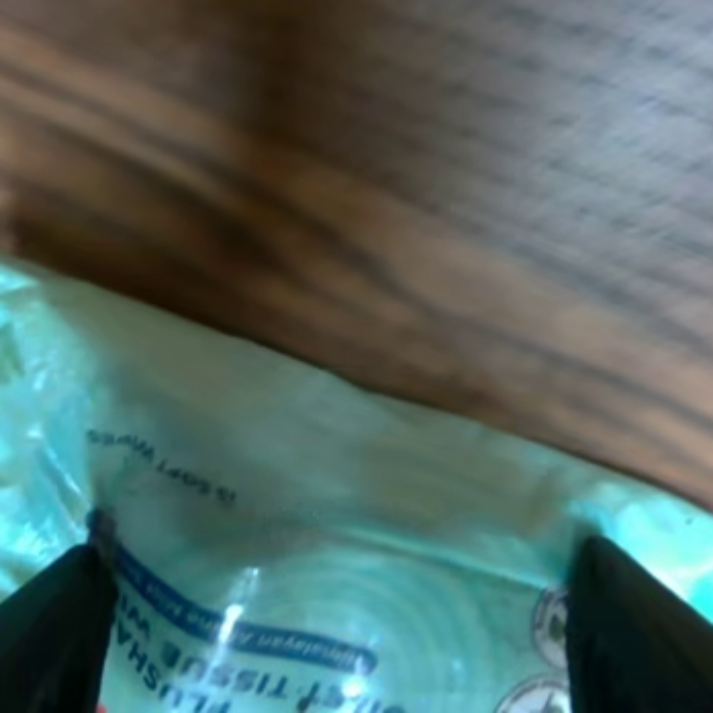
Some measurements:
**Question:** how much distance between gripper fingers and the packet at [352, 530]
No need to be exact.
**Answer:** 1 centimeter

